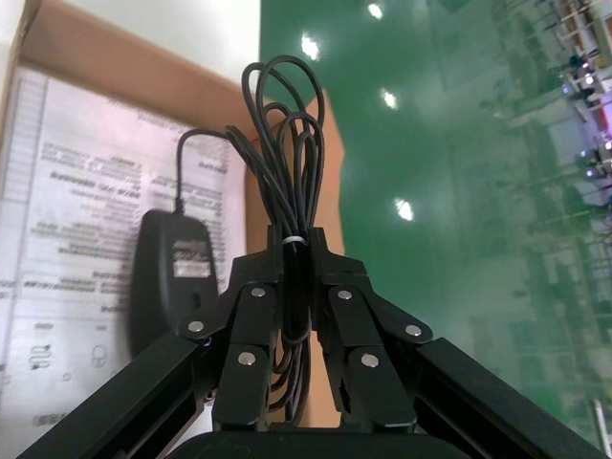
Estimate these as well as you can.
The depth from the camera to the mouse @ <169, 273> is 233 mm.
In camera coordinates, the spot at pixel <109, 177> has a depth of 244 mm.
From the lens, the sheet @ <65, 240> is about 219 mm away.
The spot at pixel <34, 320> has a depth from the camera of 201 mm.
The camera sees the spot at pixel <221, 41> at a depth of 338 mm.
